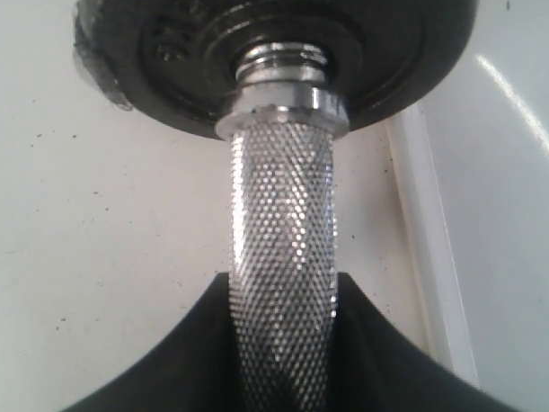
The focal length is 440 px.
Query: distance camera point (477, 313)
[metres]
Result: Point (477, 313) sits about 0.180 m away.
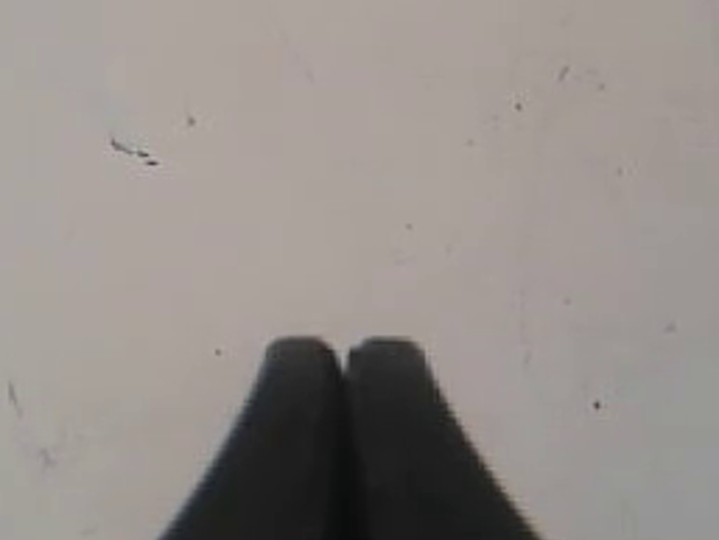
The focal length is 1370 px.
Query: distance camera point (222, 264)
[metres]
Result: Point (222, 264) sits about 0.295 m away.
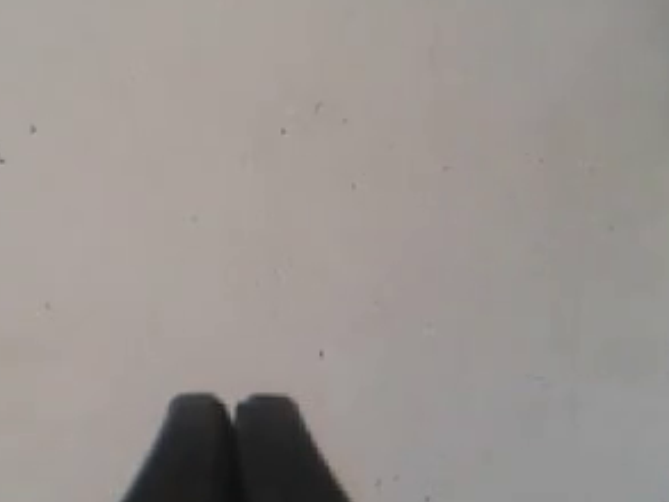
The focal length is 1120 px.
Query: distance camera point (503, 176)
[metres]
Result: Point (503, 176) sits about 0.361 m away.
